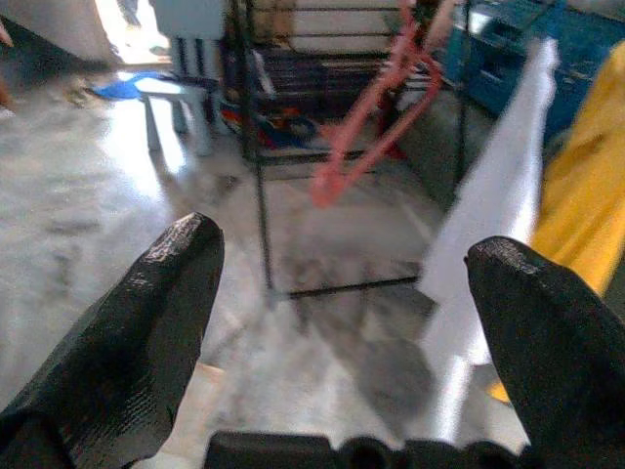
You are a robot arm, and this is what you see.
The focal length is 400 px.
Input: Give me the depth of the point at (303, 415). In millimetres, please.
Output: ~848 millimetres
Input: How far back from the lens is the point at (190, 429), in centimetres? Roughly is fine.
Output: ~82 centimetres
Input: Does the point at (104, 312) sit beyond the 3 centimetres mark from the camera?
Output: yes
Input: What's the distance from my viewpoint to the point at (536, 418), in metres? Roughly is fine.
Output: ~0.07 metres
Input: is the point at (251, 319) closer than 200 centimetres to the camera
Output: yes
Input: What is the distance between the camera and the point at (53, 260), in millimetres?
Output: ~1166 millimetres
